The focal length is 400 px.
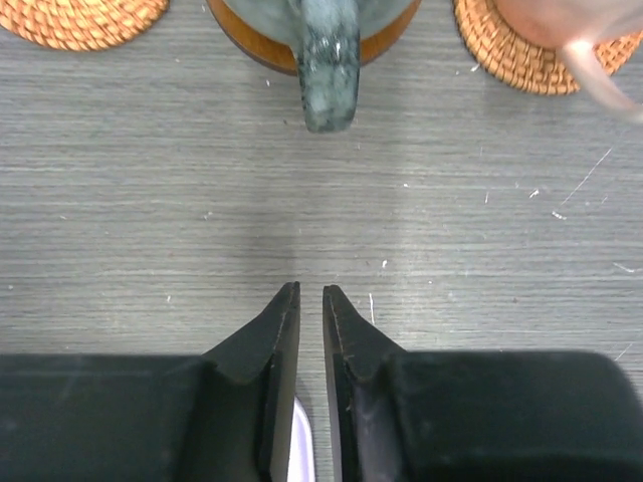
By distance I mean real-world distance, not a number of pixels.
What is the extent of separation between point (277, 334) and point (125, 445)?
6.5 centimetres

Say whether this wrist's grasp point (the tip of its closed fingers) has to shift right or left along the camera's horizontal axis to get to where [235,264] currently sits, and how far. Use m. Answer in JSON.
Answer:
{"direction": "left", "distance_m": 0.039}

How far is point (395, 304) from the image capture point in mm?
208

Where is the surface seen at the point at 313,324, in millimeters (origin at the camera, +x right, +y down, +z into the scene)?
(-1, 42, 207)

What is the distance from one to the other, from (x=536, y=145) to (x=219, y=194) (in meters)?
0.164

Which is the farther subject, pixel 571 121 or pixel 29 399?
pixel 571 121

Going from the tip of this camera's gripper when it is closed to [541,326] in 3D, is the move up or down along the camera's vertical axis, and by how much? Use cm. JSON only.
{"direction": "down", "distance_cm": 2.6}

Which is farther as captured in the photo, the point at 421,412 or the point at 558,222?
the point at 558,222

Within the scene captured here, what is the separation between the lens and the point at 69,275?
0.655 feet

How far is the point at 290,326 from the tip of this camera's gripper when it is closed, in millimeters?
44

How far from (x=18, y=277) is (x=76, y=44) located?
0.388ft

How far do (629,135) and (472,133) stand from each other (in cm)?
8.3

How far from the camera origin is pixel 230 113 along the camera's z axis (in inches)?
7.64

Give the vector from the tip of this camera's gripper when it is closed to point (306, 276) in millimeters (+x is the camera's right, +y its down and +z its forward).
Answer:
(-3, -2, 55)

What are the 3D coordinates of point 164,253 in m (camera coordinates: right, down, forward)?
(-0.077, 0.004, 0.200)

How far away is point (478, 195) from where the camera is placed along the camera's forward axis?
203 mm

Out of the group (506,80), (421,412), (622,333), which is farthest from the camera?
(622,333)

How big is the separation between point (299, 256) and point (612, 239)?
0.547ft

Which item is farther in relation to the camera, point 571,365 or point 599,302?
point 599,302

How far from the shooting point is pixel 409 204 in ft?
0.664

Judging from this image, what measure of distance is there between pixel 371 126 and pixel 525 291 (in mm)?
120

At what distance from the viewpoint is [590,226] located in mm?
207

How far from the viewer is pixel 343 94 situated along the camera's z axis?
0.392ft

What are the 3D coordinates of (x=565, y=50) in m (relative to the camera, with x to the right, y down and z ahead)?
(0.109, -0.086, 0.171)

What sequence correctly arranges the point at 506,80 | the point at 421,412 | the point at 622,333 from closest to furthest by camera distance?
the point at 421,412, the point at 506,80, the point at 622,333

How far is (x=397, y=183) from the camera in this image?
20.1cm

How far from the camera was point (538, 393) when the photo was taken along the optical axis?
32 mm
